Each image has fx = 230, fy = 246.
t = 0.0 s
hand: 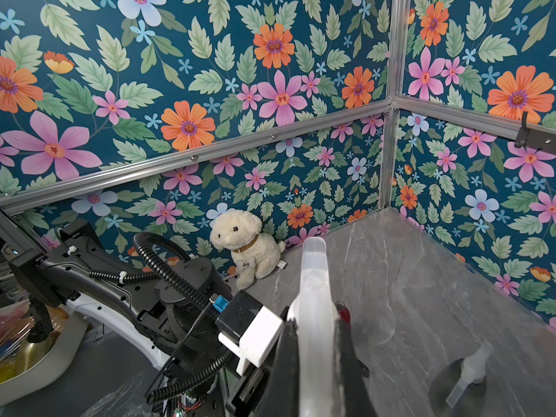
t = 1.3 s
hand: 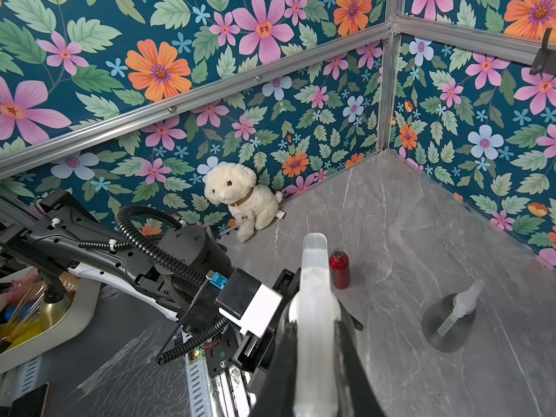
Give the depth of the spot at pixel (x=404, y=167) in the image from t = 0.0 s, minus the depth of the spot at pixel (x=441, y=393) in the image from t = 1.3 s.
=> 36.9 centimetres.
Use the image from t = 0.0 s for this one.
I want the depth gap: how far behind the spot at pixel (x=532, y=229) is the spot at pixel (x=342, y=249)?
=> 32.8 centimetres.
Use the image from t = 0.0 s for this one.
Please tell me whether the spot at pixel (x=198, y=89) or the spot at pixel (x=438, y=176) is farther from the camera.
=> The spot at pixel (x=438, y=176).
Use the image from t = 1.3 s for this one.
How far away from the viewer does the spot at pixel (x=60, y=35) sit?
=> 45.8 centimetres.
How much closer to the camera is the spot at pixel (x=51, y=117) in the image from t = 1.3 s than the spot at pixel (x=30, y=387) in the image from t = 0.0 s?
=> 9.8 centimetres.
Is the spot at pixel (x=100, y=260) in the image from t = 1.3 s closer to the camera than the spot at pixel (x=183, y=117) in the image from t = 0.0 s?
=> Yes.
